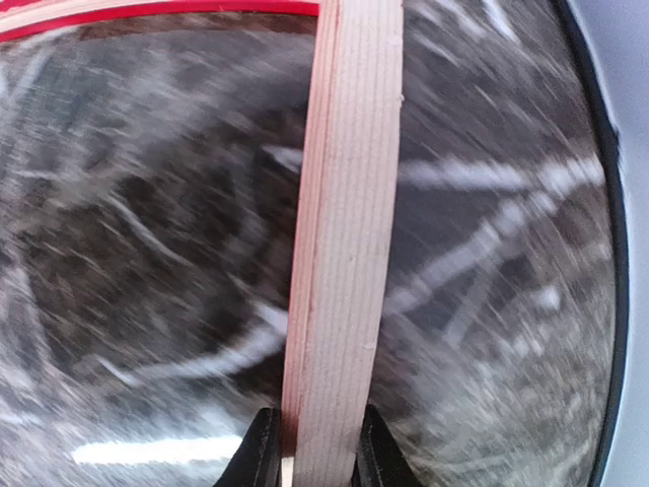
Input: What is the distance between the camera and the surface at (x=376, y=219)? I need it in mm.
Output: 68
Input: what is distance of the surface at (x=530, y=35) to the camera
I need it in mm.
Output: 92
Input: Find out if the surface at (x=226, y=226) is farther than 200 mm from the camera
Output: No.
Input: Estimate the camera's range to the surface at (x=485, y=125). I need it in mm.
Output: 94
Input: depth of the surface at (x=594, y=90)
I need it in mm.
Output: 94
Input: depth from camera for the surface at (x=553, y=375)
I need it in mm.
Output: 102
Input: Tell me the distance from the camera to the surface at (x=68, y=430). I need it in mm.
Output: 95
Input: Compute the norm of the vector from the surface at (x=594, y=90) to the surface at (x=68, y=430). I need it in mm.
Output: 238
